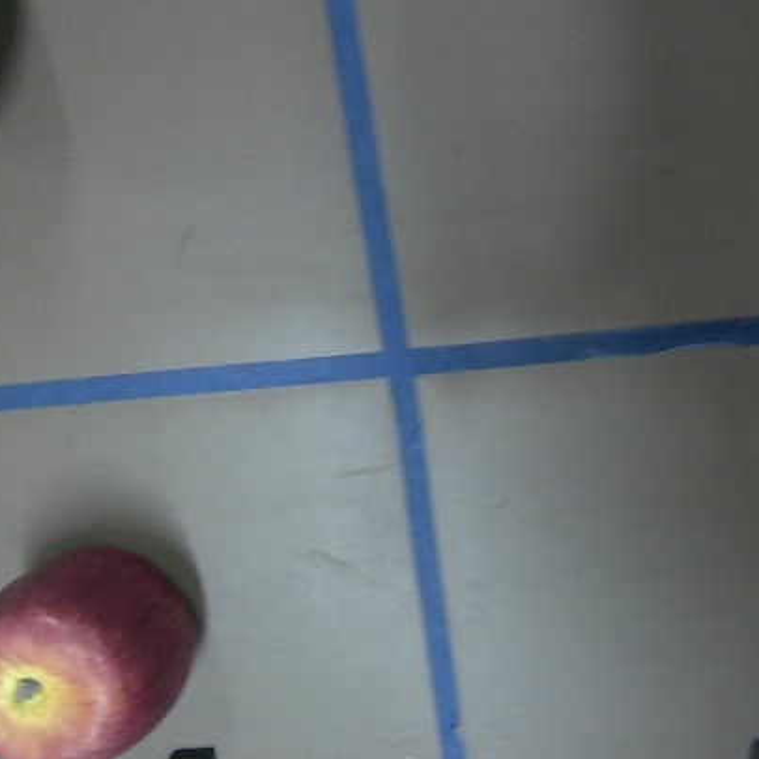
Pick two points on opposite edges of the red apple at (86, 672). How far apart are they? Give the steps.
Actual span ≈ 7.2 cm
Endpoints: (3, 589), (147, 733)
Apparent span = sqrt((147 - 3)^2 + (733 - 589)^2) = 204 px
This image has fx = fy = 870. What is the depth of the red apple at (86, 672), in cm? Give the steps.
Depth = focal length * actual span / apparent span = 870 * 7.2 / 204 = 30.7 cm
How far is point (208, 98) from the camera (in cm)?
29.2
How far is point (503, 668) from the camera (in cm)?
34.6
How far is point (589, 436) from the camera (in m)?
0.315
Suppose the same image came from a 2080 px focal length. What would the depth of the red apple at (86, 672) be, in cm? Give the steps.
Depth = focal length * actual span / apparent span = 2080 * 7.2 / 204 = 73.4 cm
